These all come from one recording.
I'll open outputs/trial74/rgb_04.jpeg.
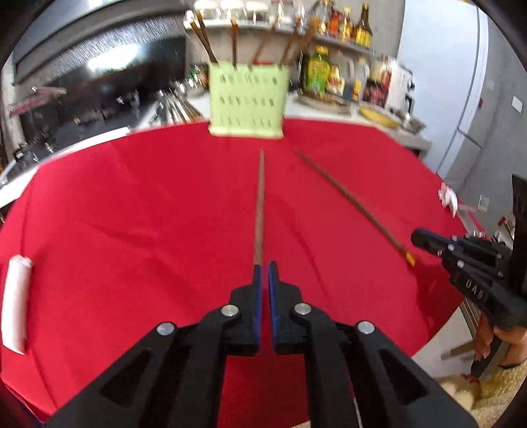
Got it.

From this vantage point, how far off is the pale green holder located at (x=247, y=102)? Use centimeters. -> 30.6
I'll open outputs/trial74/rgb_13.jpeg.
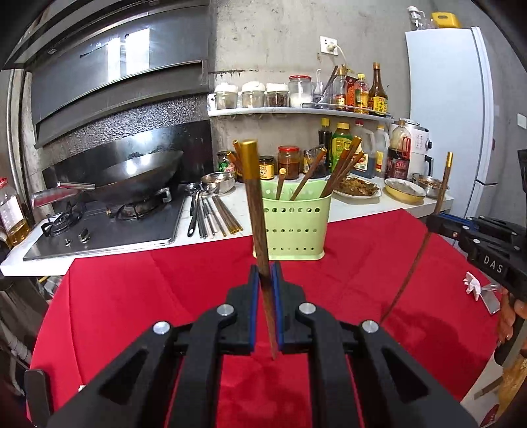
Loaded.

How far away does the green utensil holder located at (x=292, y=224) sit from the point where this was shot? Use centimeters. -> 34.8
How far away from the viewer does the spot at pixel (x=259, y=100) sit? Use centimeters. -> 61.5
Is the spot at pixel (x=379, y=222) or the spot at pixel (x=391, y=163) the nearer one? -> spot at pixel (x=379, y=222)
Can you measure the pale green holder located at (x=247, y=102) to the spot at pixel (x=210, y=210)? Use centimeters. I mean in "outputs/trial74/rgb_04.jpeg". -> 21.8
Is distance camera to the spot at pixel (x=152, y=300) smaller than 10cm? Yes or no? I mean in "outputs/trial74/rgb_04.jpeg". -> no
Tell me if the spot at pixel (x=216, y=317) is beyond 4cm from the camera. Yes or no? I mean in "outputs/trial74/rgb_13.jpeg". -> yes
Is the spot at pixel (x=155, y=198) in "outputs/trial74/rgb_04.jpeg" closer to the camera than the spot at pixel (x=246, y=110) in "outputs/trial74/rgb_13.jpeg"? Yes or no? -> yes
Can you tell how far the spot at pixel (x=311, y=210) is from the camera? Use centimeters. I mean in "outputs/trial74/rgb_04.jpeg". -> 22.5
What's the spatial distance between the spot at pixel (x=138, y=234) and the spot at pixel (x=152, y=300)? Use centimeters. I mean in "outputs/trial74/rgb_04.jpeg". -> 7.5
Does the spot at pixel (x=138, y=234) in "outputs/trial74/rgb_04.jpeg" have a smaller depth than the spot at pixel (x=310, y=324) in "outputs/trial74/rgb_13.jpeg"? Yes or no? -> no
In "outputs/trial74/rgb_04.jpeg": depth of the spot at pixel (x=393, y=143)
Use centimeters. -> 44.8
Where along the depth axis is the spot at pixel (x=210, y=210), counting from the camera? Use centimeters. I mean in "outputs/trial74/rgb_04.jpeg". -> 21.1
